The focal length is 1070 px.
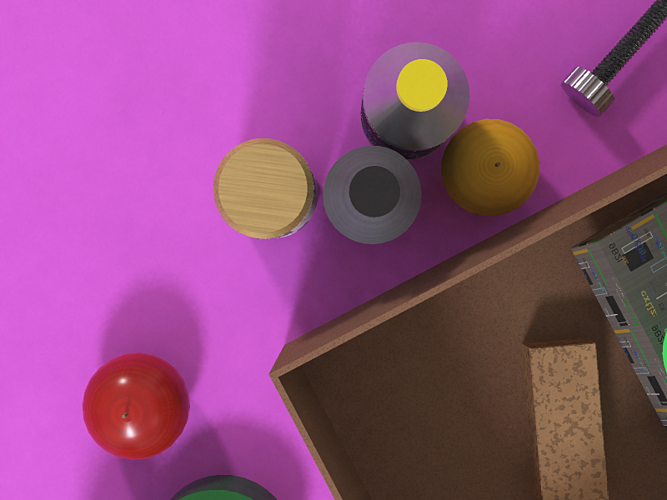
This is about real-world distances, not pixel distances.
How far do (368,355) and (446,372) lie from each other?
6.1 cm

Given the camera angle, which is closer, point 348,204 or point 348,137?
point 348,204

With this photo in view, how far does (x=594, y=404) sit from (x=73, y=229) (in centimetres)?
41.3

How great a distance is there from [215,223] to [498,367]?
0.243m

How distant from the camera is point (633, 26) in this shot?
79.6cm

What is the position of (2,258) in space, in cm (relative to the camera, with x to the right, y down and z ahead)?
(-25.4, 0.7, 82.3)

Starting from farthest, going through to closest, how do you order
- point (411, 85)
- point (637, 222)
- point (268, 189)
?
point (637, 222) → point (268, 189) → point (411, 85)

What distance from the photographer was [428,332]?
32.19 inches

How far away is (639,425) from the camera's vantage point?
817mm

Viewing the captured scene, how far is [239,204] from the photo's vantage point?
698 mm

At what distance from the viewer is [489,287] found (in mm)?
817

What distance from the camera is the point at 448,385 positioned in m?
0.818

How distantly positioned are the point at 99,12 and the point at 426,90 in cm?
30.5

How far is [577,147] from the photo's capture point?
81.7 cm

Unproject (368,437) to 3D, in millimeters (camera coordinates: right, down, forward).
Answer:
(26, 143, 820)

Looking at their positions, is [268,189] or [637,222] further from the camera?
[637,222]

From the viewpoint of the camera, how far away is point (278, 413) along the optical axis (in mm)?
823
